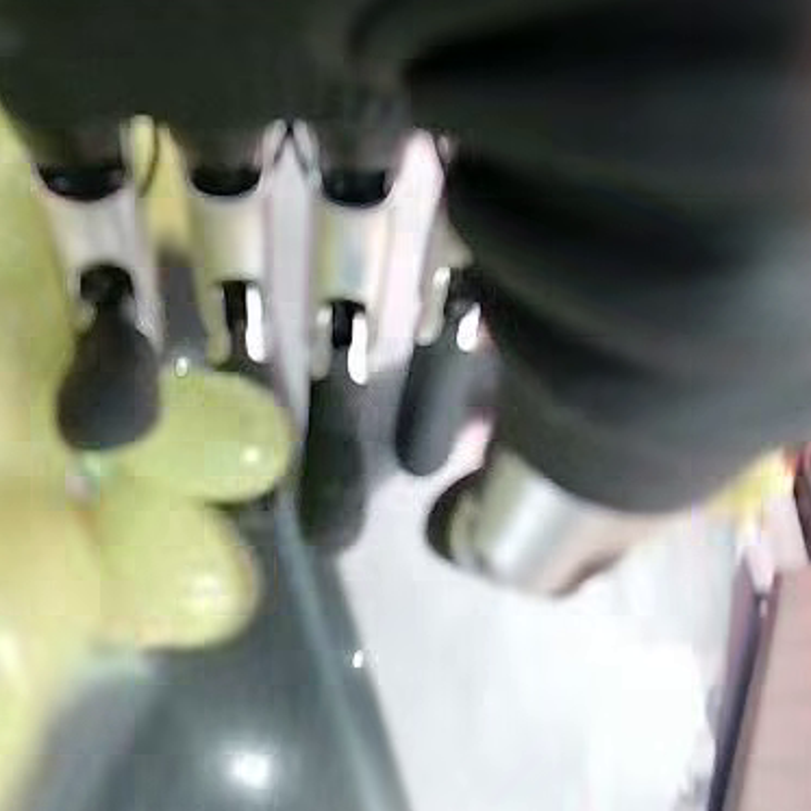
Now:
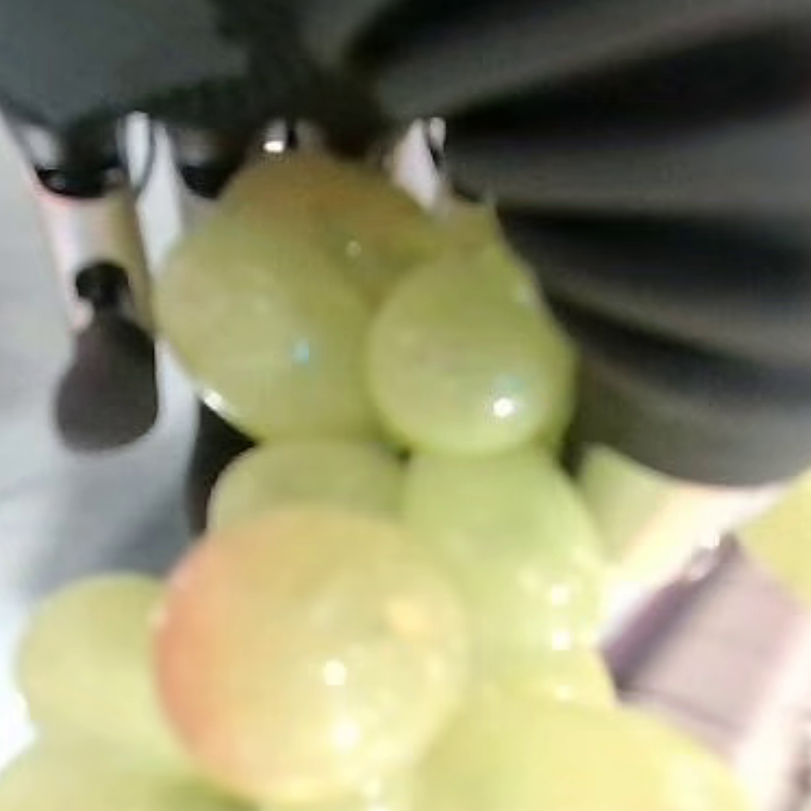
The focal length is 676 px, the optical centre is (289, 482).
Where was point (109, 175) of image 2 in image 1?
on the gripper
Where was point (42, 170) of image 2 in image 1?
on the gripper
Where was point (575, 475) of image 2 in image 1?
moved
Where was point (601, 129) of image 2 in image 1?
on the gripper
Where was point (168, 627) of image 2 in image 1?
moved
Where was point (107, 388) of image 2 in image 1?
moved
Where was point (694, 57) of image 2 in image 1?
on the gripper
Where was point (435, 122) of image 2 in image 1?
on the gripper
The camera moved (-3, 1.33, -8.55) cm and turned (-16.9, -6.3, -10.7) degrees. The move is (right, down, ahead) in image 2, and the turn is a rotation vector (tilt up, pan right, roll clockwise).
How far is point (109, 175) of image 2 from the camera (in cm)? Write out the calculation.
Same point in image 1: it moves with the camera, so can't triangulate
Estimated depth ≈ 11.0 cm
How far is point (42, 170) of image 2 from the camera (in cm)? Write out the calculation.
Same point in image 1: it moves with the camera, so can't triangulate
Estimated depth ≈ 10.5 cm
